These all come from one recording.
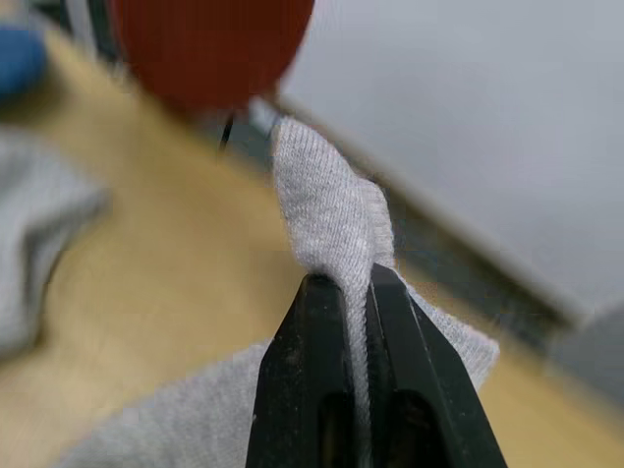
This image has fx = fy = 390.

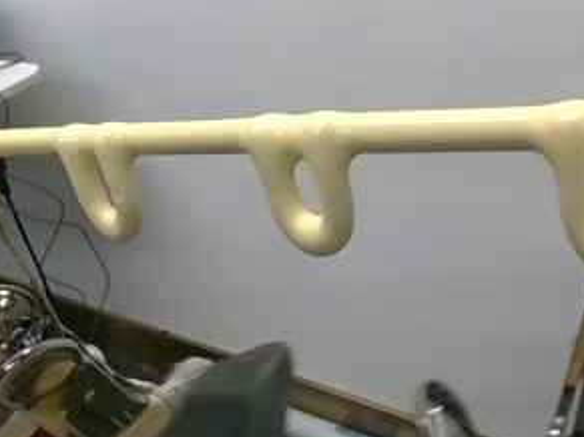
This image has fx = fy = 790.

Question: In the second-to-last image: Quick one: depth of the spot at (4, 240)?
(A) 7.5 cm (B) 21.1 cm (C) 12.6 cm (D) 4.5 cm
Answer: C

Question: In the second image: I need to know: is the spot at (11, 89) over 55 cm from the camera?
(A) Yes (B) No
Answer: A

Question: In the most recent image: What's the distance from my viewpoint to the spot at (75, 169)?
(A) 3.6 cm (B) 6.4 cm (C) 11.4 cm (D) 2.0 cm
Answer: C

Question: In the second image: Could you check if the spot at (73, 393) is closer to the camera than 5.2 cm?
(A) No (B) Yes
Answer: A

